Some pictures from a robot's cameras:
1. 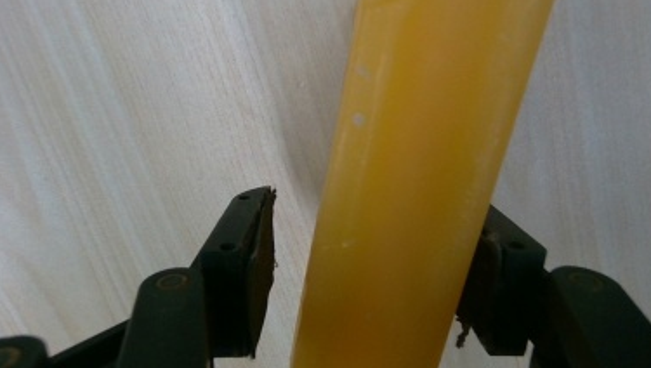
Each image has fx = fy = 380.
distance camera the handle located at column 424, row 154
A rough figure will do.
6cm.
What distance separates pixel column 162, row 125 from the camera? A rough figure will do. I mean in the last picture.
13cm.
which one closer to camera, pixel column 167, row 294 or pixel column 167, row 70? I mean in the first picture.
Pixel column 167, row 294.
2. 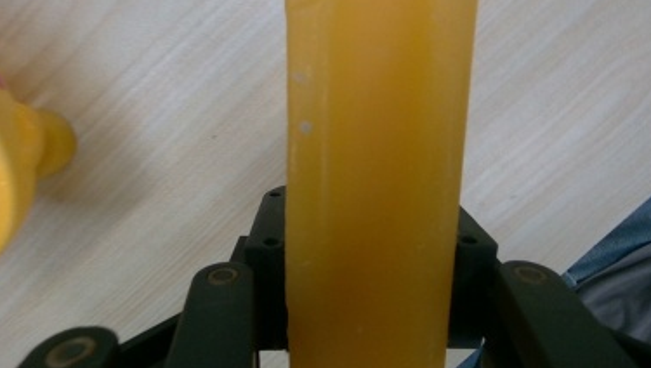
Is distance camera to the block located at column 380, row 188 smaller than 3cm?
No.
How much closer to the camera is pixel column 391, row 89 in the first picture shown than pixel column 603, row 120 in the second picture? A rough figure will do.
14cm.
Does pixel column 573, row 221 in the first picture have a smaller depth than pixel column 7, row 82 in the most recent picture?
Yes.
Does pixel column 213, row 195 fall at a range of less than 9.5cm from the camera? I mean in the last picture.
No.
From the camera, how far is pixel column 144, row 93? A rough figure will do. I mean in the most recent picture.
17cm.
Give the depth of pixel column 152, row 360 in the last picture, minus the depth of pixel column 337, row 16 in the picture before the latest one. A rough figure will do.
-6cm.
